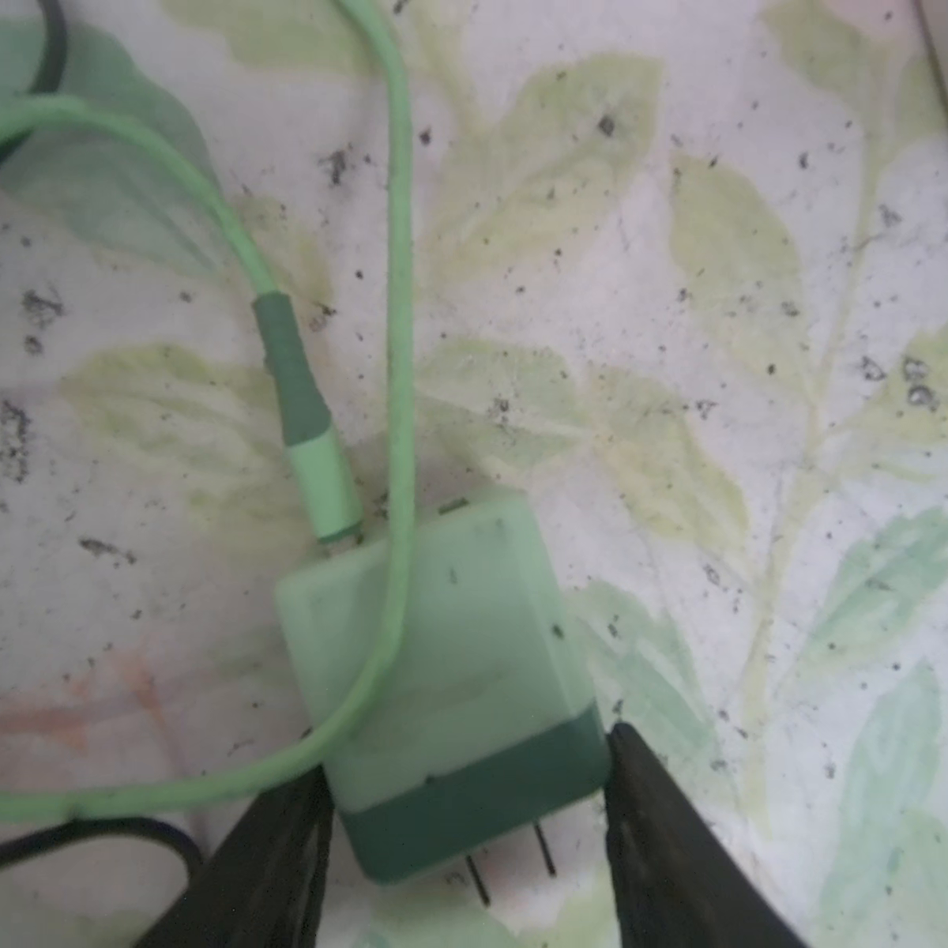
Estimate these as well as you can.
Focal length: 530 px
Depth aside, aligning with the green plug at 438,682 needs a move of 0.00 m left and 0.03 m up.
